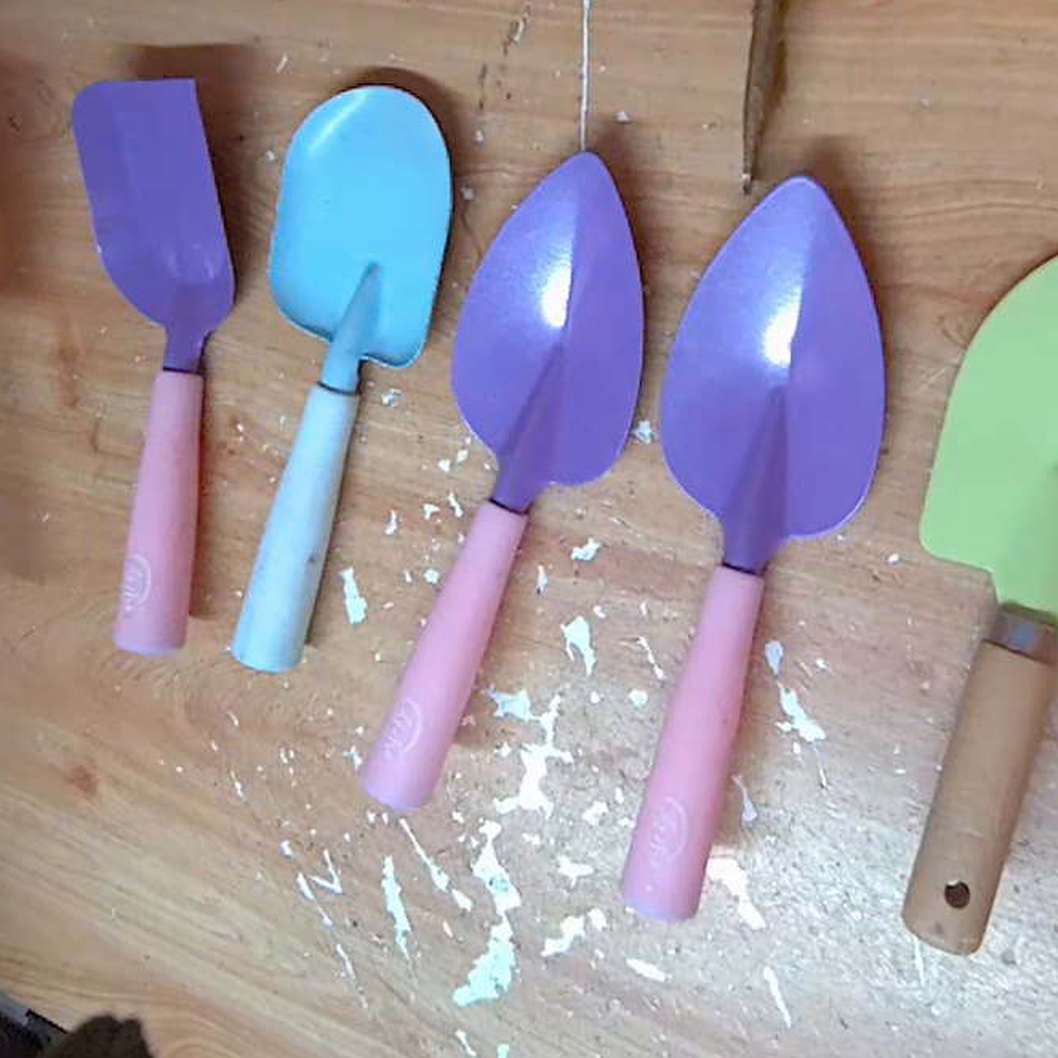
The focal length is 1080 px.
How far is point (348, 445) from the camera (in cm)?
39.6
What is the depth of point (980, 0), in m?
0.30
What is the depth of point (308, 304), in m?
0.40
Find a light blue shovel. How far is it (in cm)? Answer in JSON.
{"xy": [365, 199], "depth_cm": 38.2}
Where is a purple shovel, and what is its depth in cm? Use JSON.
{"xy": [770, 407], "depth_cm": 33.5}
